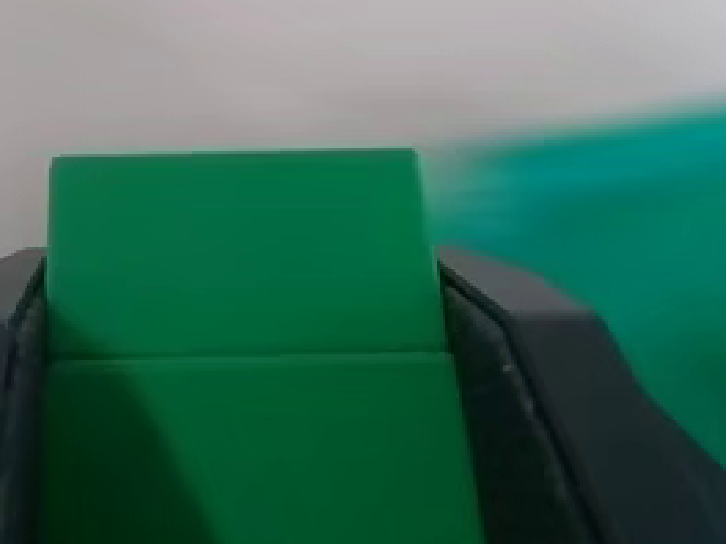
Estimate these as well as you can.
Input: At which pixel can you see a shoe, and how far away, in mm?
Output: shoe not visible
Input: How far away from the viewer does the point at [48, 482] sit?
Output: about 74 mm
Input: is the green block at [248, 364] closer than 200 mm to the camera
(Y/N)
Output: Y
